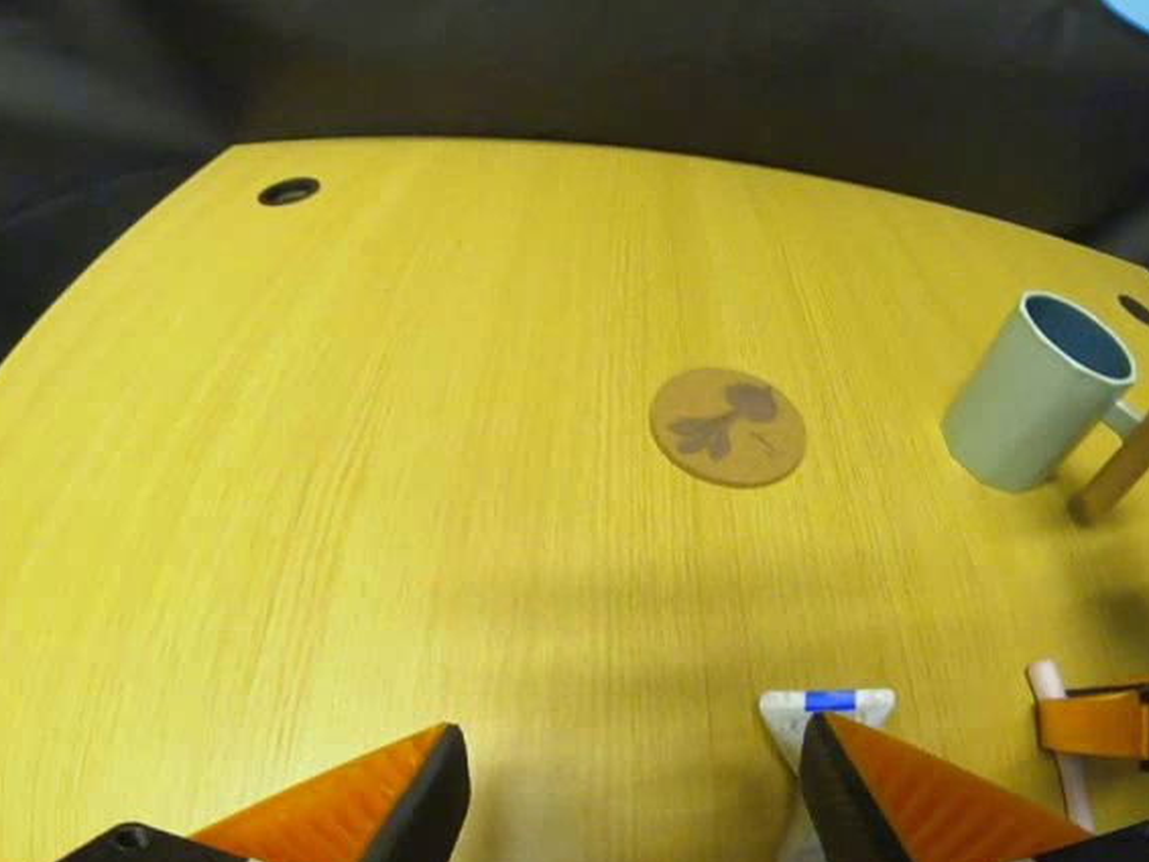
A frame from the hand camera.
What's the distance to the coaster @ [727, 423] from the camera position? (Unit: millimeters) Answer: roughly 310 mm
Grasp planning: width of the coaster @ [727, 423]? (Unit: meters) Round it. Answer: roughly 0.08 m
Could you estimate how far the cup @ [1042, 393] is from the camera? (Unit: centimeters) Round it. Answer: roughly 26 cm
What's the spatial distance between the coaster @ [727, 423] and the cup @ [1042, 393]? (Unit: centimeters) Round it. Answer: roughly 16 cm
